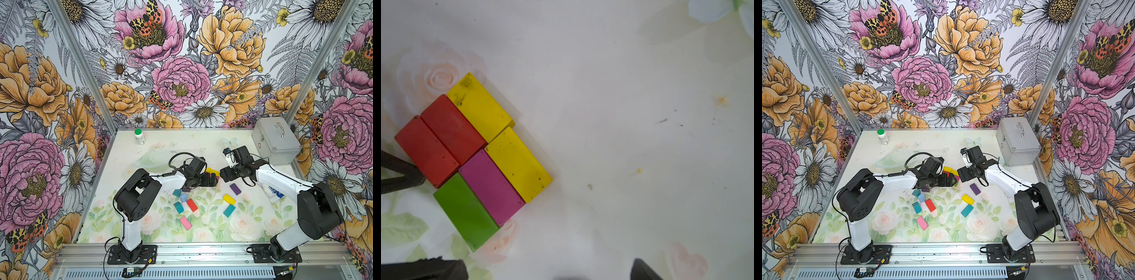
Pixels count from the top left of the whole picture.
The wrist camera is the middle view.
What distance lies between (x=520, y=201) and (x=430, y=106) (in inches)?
4.63

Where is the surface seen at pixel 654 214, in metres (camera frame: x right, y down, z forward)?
(0.079, 0.065, 0.179)

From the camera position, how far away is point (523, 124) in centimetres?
18.6

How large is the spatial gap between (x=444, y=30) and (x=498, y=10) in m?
0.060

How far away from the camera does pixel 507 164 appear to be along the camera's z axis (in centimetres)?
16.2

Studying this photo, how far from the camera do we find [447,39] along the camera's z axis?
0.198 metres

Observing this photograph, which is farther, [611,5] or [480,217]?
[611,5]

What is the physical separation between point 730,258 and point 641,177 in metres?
0.101

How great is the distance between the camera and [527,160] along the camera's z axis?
0.540 feet

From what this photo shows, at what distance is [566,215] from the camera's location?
0.173 meters

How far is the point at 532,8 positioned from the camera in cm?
21.1

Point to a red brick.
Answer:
[426, 150]

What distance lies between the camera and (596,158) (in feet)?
0.606

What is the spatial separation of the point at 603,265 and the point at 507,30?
9.28 inches

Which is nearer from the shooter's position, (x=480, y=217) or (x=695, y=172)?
(x=480, y=217)

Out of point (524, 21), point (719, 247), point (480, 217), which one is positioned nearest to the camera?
point (480, 217)

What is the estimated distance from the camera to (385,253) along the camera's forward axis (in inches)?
6.02

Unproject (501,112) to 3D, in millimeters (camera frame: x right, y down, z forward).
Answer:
(-61, -22, 171)
